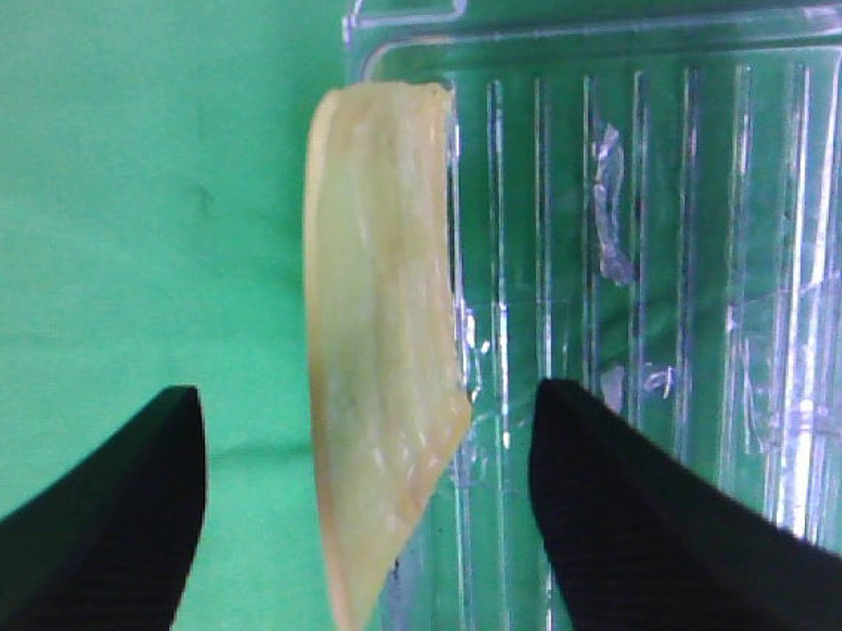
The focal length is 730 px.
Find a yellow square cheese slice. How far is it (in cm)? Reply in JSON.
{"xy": [382, 291], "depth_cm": 13.7}
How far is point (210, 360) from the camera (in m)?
0.199
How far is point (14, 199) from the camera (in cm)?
19.6
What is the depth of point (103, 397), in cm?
20.6
